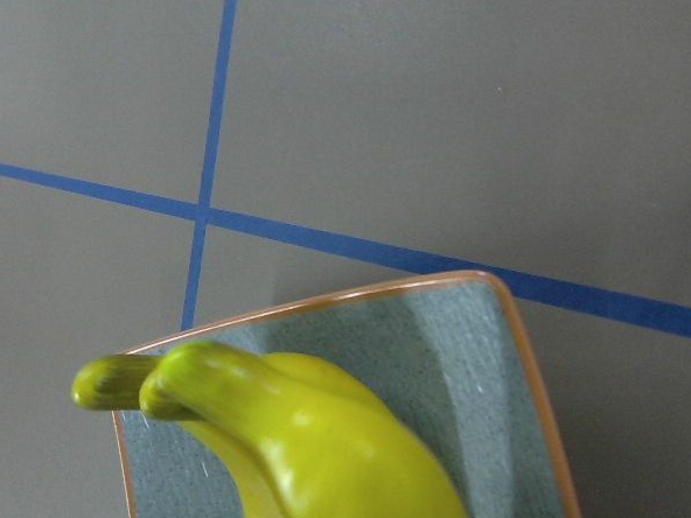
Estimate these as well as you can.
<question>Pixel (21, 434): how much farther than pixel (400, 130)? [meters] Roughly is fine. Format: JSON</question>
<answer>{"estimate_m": 0.21}</answer>
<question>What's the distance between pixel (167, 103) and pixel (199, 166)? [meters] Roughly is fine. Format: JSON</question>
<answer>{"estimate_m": 0.05}</answer>
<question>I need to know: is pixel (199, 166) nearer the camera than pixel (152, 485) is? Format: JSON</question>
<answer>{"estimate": false}</answer>
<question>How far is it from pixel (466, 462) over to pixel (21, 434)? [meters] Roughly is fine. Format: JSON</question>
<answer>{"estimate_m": 0.43}</answer>
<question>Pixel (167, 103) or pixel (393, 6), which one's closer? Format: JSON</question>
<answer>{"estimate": "pixel (393, 6)"}</answer>
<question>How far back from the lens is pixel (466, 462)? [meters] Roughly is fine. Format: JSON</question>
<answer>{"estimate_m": 0.17}</answer>
